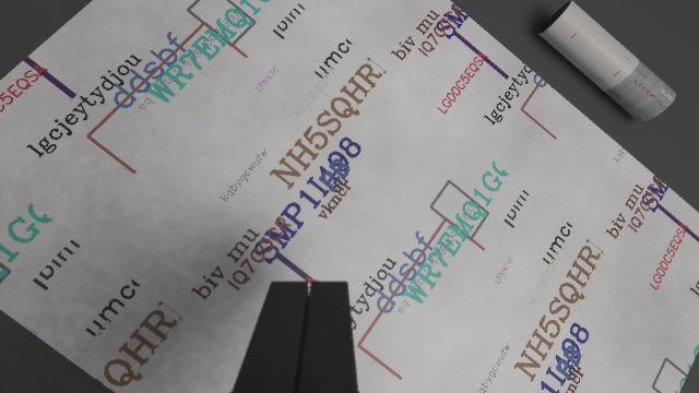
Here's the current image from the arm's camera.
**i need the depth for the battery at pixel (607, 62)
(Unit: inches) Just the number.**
7.2

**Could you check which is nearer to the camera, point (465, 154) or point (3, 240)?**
point (3, 240)

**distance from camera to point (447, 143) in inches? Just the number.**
7.0

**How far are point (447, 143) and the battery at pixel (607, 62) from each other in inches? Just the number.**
3.2

